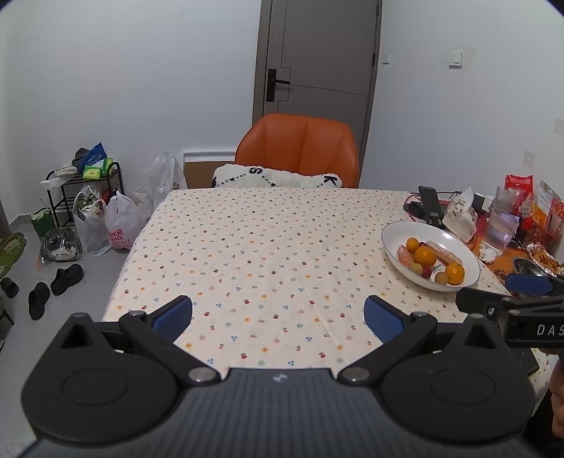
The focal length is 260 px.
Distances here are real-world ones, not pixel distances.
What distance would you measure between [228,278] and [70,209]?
213.1 cm

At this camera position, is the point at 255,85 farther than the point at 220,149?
No

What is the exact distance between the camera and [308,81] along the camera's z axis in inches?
62.39

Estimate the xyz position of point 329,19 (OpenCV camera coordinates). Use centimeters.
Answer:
(34.0, -150.7, 133.6)

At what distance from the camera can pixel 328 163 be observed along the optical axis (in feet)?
3.113

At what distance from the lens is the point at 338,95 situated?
166.5 cm

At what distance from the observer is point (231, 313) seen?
323mm

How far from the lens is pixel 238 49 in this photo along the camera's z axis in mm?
1402

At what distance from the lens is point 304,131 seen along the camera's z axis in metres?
0.974

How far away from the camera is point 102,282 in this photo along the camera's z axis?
1.299 meters

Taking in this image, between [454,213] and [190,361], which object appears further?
[454,213]

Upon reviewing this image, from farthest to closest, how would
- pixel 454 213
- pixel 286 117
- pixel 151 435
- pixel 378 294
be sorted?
pixel 286 117 → pixel 454 213 → pixel 378 294 → pixel 151 435

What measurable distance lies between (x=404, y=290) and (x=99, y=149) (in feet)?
6.557

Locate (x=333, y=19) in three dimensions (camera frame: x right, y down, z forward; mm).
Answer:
(372, -1511, 1342)

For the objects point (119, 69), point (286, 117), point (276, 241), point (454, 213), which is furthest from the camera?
point (119, 69)

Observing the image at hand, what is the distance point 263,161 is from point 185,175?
3.094 feet

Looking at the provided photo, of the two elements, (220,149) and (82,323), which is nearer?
(82,323)

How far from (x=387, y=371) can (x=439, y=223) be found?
633 millimetres

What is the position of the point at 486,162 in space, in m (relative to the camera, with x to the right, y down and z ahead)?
(0.886, -0.313, 0.832)

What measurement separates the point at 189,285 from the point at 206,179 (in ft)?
5.010

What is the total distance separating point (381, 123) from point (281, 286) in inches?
66.35

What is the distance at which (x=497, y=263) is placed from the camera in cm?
46.0

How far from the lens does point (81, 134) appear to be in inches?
56.64
